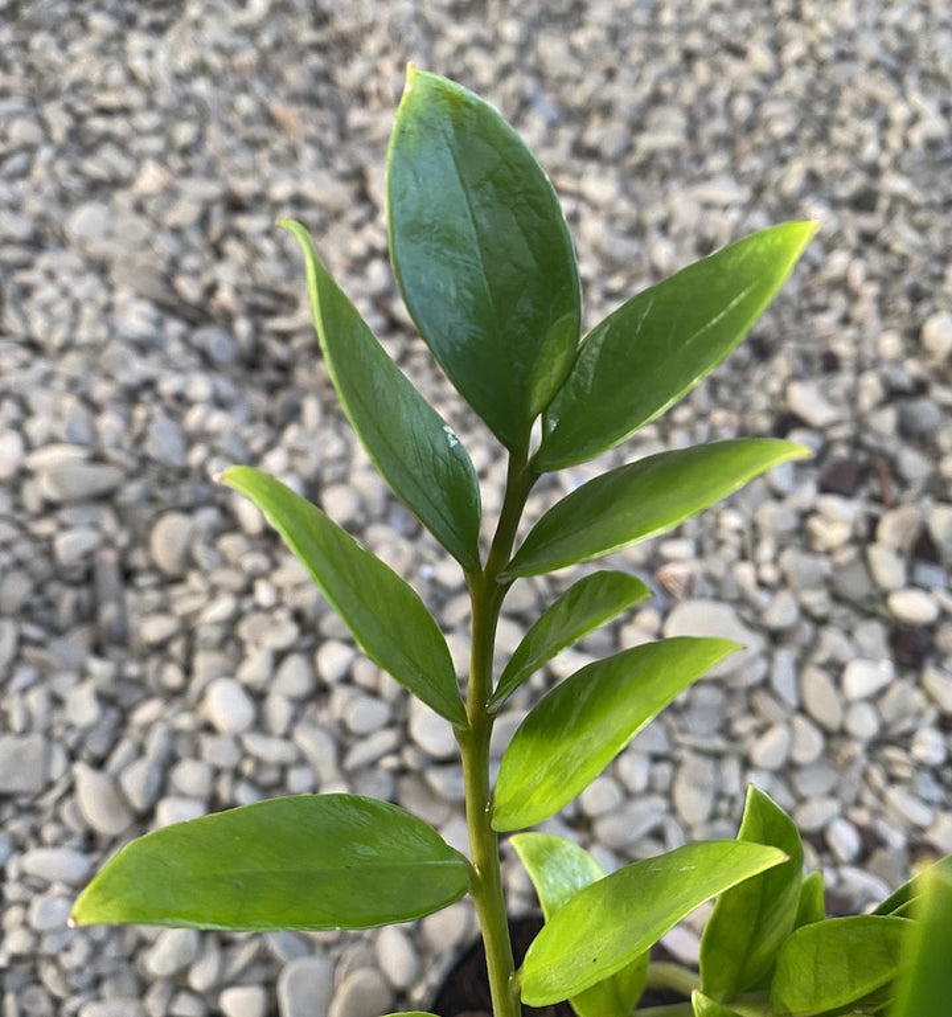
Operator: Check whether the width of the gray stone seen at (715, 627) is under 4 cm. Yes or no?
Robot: yes
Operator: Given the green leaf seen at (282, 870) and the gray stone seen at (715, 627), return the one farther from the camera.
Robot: Farther: the gray stone
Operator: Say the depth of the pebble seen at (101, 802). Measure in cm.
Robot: Maybe 45.7 cm.
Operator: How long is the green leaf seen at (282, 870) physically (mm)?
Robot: Approximately 65 mm.
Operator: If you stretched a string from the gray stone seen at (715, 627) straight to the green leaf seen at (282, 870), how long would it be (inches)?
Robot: Roughly 10.3 in.
